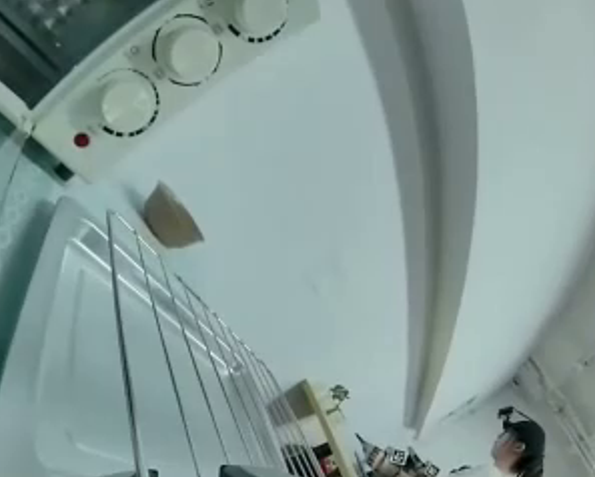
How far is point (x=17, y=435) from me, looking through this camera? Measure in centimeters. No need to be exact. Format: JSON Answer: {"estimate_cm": 5}
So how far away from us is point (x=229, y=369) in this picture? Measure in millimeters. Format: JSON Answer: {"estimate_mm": 334}
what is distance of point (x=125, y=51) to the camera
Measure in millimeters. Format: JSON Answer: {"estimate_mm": 185}
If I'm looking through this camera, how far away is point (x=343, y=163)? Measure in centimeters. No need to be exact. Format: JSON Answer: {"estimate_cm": 81}
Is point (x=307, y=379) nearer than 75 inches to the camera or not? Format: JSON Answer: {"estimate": true}
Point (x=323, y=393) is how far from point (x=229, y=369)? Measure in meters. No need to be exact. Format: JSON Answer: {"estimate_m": 1.30}
